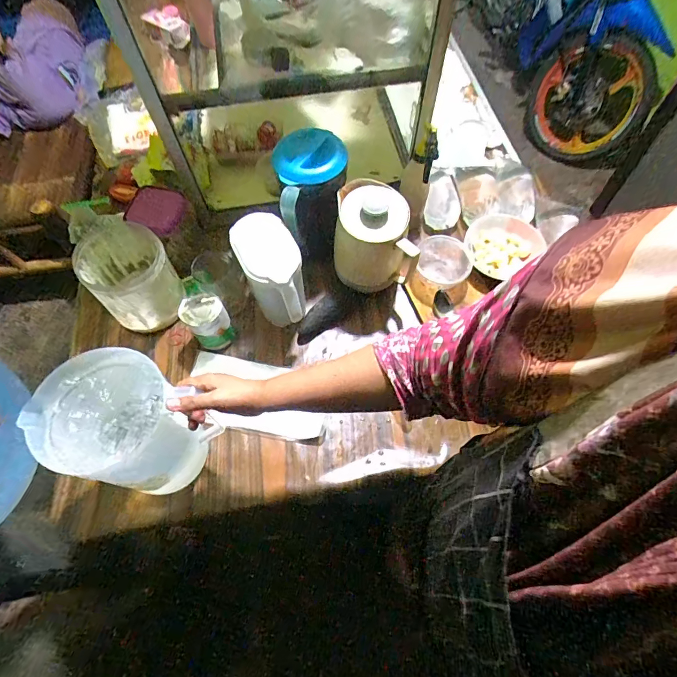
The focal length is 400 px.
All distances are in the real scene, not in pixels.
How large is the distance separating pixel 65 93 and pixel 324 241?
151.1 centimetres

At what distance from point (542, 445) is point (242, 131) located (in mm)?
889

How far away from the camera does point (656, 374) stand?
0.606 feet

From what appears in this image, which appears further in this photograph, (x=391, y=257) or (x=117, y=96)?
(x=117, y=96)

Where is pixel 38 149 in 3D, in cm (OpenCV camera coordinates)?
(-117.9, -74.4, 157.5)

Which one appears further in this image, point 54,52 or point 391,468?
point 54,52

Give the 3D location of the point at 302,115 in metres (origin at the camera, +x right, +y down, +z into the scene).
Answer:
(-0.086, -0.534, 0.959)

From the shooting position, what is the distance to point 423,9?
57.3cm

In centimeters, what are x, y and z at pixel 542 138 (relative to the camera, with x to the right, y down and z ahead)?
(87.2, -85.3, 170.9)

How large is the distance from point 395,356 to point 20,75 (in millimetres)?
1825

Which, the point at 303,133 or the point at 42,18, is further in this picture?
the point at 42,18

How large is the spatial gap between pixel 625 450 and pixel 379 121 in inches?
38.07

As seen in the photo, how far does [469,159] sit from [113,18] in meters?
0.817

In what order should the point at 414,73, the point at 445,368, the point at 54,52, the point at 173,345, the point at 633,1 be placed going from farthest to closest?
1. the point at 54,52
2. the point at 633,1
3. the point at 173,345
4. the point at 414,73
5. the point at 445,368

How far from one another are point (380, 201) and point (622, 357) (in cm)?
51.7

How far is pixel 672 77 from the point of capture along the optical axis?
4.764ft

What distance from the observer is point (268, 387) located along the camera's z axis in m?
0.482

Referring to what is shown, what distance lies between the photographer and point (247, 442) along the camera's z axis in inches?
27.37

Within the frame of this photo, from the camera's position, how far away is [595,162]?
5.676 ft

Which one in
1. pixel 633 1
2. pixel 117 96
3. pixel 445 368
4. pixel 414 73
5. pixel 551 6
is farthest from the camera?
pixel 551 6

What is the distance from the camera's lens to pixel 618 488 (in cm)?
19.3

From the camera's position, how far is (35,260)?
1469mm

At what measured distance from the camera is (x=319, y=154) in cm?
65.1
